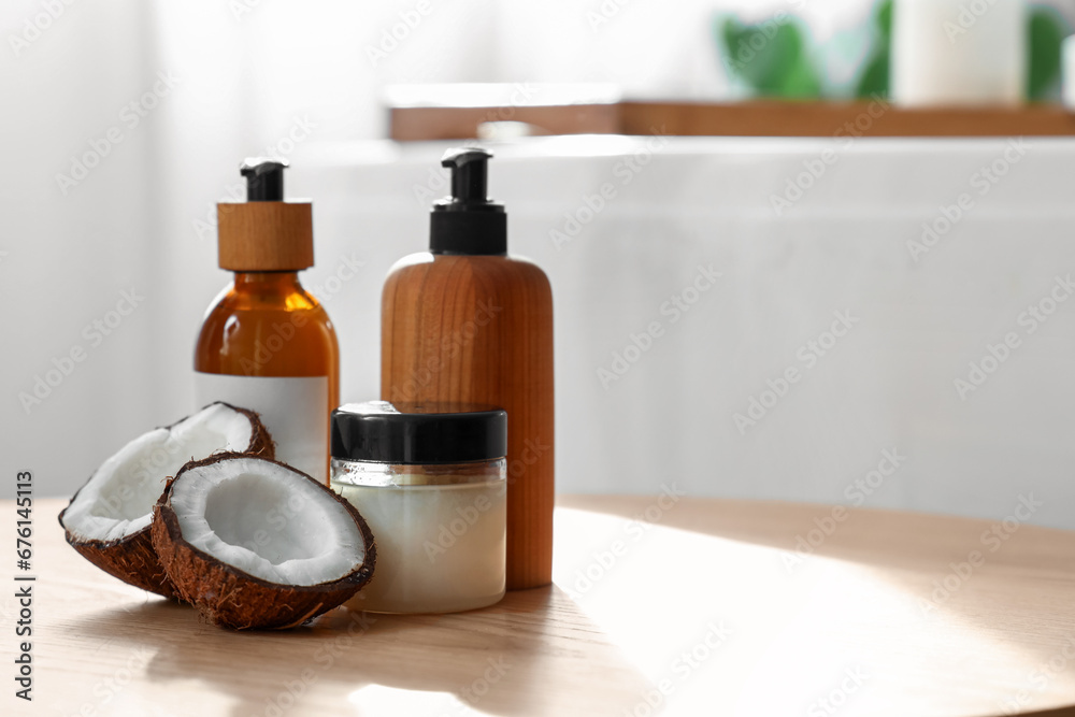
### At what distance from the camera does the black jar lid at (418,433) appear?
about 0.721m

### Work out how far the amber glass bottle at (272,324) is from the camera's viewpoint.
about 0.802m

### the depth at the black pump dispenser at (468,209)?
about 0.788m

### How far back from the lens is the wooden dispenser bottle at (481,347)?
about 0.781m

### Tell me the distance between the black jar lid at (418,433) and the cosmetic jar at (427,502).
about 0.029m

